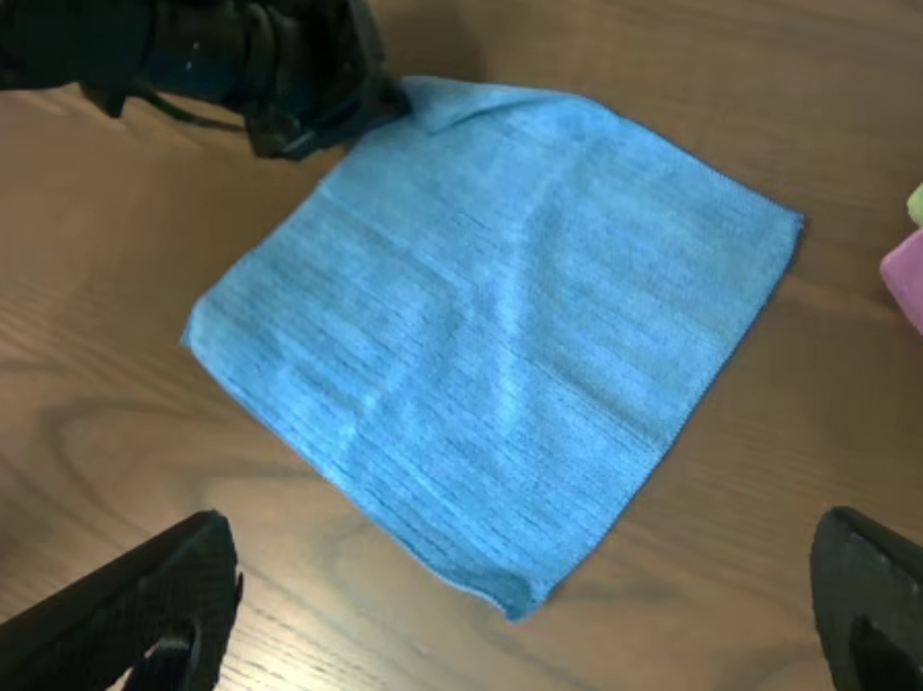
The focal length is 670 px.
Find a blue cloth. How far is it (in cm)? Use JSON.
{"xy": [471, 330], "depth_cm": 41.7}
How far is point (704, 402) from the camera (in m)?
0.386
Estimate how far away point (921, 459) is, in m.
0.361
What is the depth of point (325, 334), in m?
0.429
